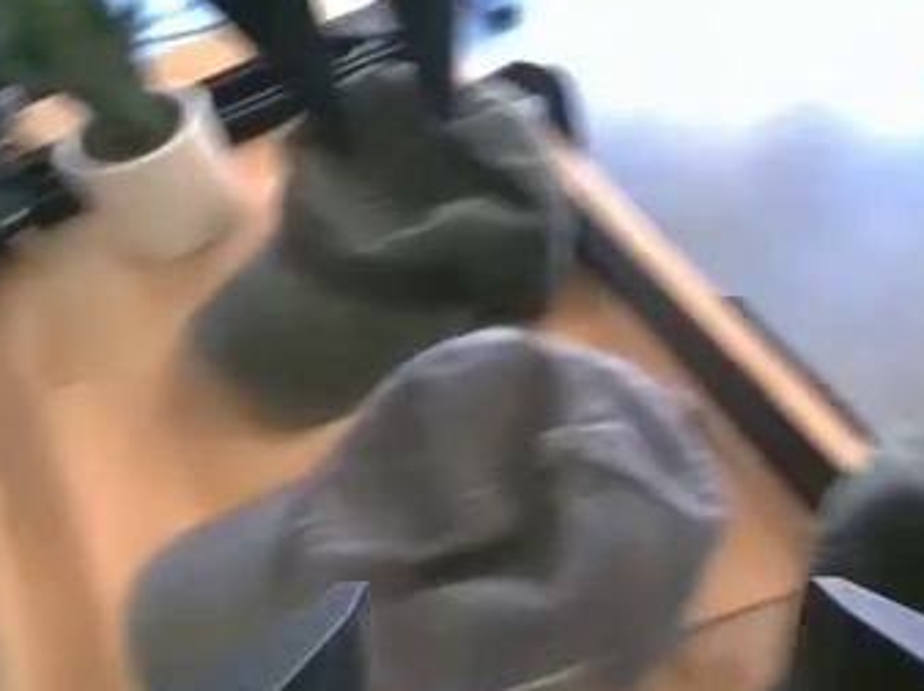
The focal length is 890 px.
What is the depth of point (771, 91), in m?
2.149
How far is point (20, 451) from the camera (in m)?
0.525
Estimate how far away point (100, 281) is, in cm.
61.1
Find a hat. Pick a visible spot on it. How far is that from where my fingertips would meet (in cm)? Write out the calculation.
Where the fingertips would meet: pixel (600, 615), depth ≈ 10.9 cm
Hat: pixel (412, 256), depth ≈ 49.0 cm
Forward = object depth - fingertip depth = 49.0 - 10.9 = 38.1 cm
Right of the fingertips ≈ -6.7 cm
Down from the fingertips ≈ -13.3 cm
Straight-line distance = √(forward² + right² + down²) = √(38.1² + (-6.7)² + (-13.3)²) = 40.9 cm
